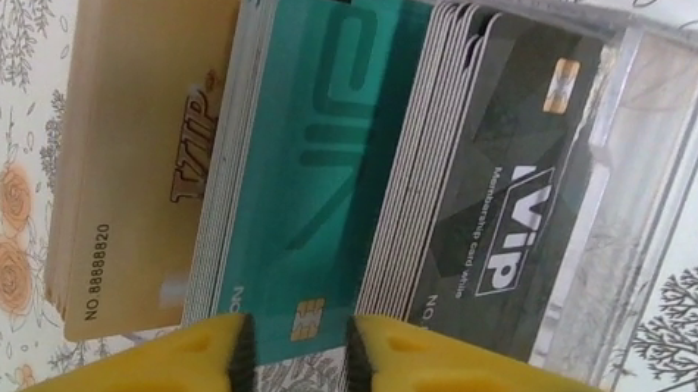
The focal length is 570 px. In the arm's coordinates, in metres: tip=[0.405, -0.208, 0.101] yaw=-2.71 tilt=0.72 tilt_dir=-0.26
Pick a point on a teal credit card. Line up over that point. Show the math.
Teal credit card: at (346, 43)
Where the gripper would land: (372, 298)
Error right in the image: about -0.007 m
Error up in the image: about 0.053 m
Image right, in the arm's axes = (cos(yaw), sin(yaw)) = (cos(-2.71), sin(-2.71)) = (-0.908, -0.418)
Image up, in the arm's axes = (-sin(yaw), cos(yaw)) = (0.418, -0.908)
Move = error right * image right + error up * image up = -0.007 * (-0.908, -0.418) + 0.053 * (0.418, -0.908) = (0.029, -0.045) m
Target = tip + move = (0.405, -0.208) + (0.029, -0.045) = (0.434, -0.253) m
Distance to move = sqrt(0.029^2 + (-0.045)^2) = 0.054 m
Lined up before moving (within 0.02 m)? 0.054 >= 0.02, so no
